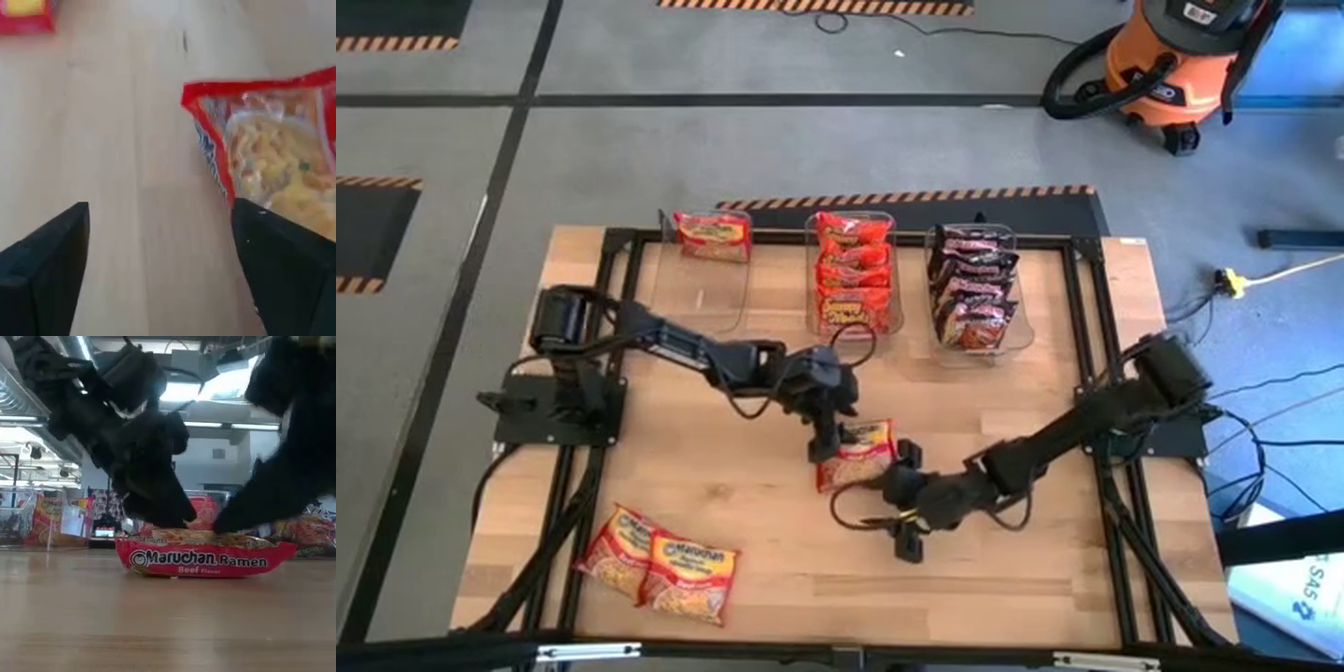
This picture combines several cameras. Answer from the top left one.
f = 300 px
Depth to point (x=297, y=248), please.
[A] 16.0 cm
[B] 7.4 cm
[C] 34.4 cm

[B] 7.4 cm

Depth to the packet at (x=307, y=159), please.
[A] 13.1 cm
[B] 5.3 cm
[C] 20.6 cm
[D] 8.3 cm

[A] 13.1 cm

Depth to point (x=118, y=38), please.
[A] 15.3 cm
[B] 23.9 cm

[B] 23.9 cm

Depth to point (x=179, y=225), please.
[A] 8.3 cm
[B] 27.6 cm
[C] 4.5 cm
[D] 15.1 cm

[D] 15.1 cm

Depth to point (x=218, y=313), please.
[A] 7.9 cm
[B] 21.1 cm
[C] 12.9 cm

[C] 12.9 cm

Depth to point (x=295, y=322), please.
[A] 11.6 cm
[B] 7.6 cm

[B] 7.6 cm

